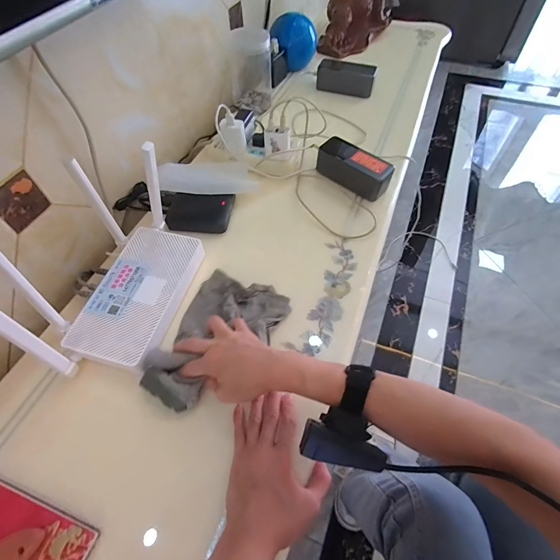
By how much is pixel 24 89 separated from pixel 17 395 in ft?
1.216

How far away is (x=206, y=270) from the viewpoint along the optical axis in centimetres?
50.9

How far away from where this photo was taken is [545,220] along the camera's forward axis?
1.294 metres

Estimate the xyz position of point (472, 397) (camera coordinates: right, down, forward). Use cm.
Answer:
(52.1, 31.7, 90.7)

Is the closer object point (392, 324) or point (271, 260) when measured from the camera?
point (271, 260)

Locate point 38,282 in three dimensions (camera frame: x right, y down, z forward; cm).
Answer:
(-34.8, 0.3, 48.4)

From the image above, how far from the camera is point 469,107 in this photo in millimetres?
1743

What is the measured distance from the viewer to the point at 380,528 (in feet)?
1.352

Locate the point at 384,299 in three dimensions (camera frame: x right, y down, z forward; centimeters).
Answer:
(33.0, 6.3, 106.2)

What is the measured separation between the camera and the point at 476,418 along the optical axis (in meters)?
0.272

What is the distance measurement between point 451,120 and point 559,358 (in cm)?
124.8

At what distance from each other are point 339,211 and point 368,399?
0.371 meters

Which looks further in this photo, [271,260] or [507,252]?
[507,252]

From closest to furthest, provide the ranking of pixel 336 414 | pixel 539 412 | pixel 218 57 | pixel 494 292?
pixel 336 414
pixel 218 57
pixel 539 412
pixel 494 292

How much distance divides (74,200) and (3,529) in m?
0.401

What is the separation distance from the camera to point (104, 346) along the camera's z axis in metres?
0.410

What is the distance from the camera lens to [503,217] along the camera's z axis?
4.021 ft

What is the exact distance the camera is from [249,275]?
50.4 centimetres

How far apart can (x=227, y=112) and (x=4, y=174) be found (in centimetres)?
32.9

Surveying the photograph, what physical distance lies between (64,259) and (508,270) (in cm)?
124.4

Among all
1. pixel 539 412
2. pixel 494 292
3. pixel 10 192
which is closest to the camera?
pixel 10 192

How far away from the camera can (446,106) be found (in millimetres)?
1753

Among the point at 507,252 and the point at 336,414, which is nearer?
the point at 336,414
